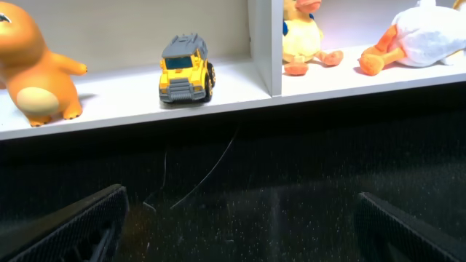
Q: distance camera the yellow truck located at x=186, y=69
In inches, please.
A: 11.5 in.
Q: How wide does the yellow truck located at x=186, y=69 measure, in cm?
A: 6.7 cm.
